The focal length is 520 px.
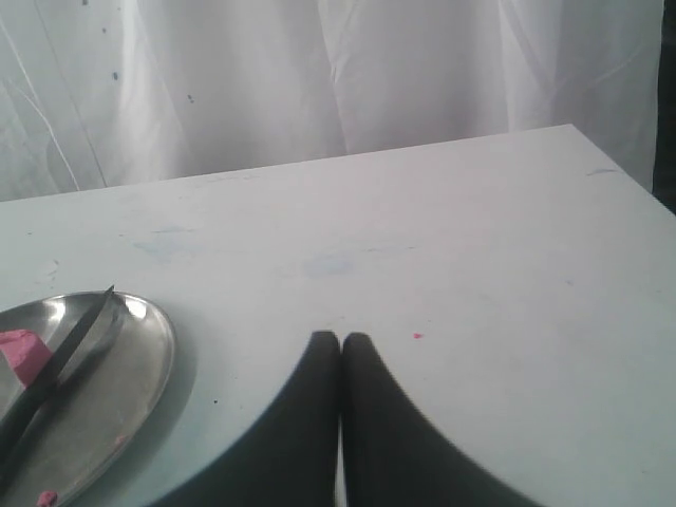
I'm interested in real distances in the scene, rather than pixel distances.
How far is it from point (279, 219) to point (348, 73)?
9.84 inches

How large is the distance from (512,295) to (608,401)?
0.108m

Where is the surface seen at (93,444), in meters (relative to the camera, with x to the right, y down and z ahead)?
(-0.158, 0.138, 0.341)

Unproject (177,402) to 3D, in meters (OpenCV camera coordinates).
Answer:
(-0.110, 0.119, 0.362)

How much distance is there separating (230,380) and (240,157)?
0.458m

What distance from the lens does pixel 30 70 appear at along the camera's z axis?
0.715 meters

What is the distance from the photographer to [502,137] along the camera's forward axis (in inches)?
25.72

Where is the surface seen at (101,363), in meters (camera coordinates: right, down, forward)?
(-0.182, 0.103, 0.407)

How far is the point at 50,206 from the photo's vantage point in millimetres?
704

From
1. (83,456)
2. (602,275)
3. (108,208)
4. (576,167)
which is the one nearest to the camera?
(83,456)

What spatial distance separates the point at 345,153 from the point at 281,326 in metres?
0.400

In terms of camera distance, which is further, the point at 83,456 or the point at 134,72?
the point at 134,72

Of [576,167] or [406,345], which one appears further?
[576,167]

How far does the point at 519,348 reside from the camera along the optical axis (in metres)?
0.352

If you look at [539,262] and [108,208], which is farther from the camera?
[108,208]

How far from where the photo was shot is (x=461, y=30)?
65.9cm

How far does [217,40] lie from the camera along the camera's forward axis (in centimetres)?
68.4

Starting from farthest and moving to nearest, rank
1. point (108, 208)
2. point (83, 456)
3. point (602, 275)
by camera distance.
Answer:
point (108, 208), point (602, 275), point (83, 456)

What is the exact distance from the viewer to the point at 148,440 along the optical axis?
0.338 metres

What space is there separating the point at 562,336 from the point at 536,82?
1.428ft

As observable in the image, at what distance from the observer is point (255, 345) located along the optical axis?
15.71 inches

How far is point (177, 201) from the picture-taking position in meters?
0.650

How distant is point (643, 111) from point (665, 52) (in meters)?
0.075
